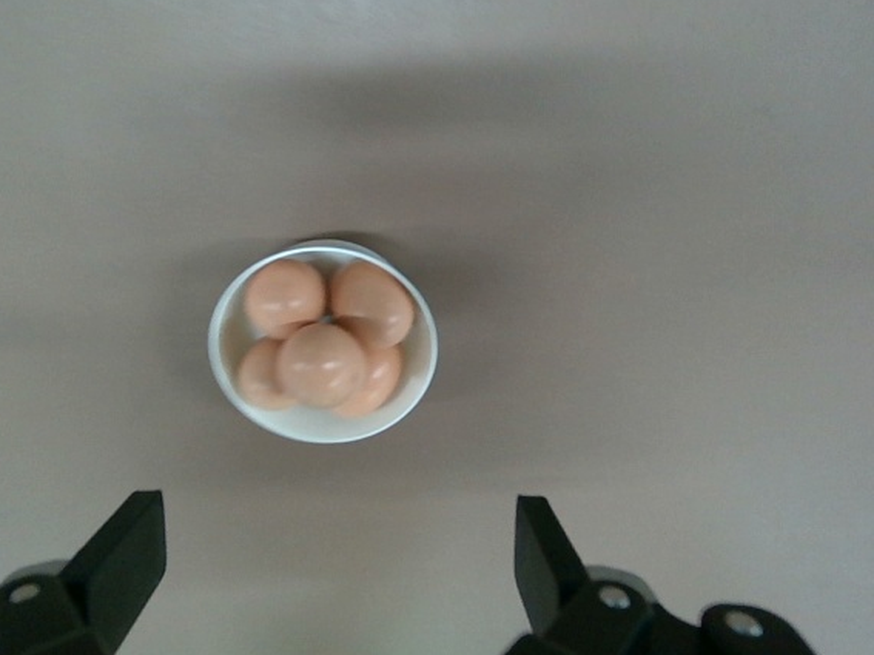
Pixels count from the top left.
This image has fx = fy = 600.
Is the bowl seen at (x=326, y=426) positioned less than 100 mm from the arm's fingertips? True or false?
False
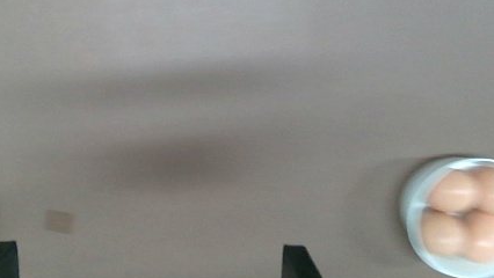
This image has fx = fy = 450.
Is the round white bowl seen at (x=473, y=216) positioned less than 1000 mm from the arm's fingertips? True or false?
True
